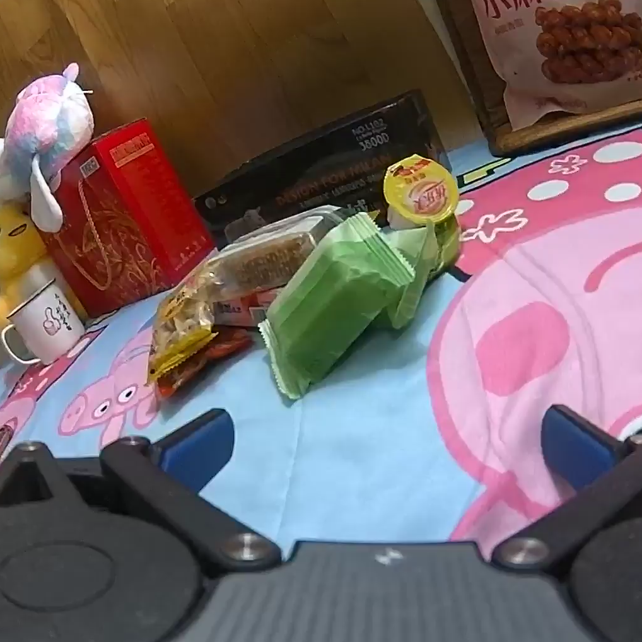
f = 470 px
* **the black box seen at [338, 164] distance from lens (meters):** 0.342
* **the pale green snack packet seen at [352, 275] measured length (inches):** 3.2
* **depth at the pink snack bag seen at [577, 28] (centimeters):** 34.4
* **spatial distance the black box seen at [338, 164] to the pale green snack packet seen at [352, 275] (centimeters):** 16.3
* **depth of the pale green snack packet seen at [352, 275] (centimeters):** 20.9
